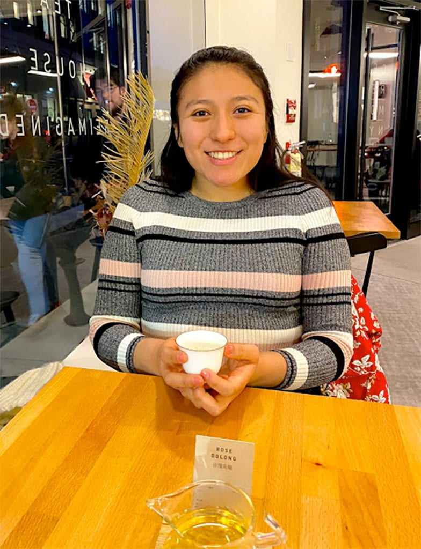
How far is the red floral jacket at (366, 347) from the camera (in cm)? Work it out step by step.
Edges: (353, 276), (321, 393)
Actual size ≈ 31.9 cm
Size in pixels = √((353 - 321)² + (393 - 276)²) = 121 px
Focal length ≈ 500 px
Depth = focal length × actual size / size in pixels = 500 × 31.9 / 121 = 131.8 cm
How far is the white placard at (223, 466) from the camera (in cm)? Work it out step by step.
Edges: (193, 461), (253, 470)
Actual size ≈ 7.9 cm
Size in pixels = √((253 - 193)² + (470 - 461)²) = 61 px
Depth = focal length × actual size / size in pixels = 500 × 7.9 / 61 = 64.8 cm
